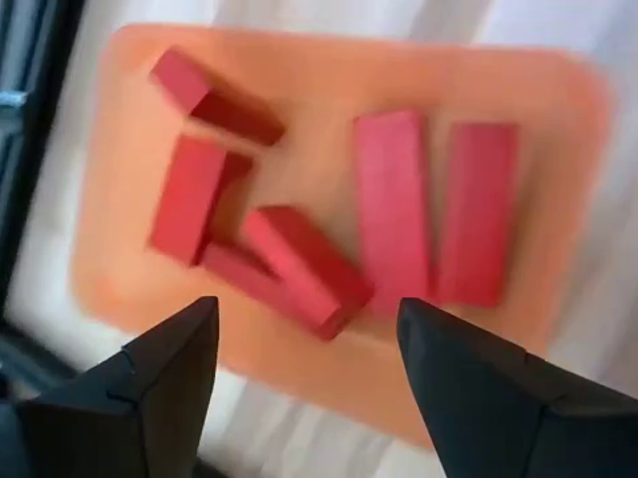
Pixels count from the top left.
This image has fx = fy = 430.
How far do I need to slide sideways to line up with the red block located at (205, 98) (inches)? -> left by 1.4
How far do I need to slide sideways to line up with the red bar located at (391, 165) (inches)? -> right by 1.6
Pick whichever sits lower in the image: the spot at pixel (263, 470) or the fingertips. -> The spot at pixel (263, 470)
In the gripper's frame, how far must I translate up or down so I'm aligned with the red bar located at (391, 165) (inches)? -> up by 0.9
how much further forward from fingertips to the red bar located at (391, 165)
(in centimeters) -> 8.9
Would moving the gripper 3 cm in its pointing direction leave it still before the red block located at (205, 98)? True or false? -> True
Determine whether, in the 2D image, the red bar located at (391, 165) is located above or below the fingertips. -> Above
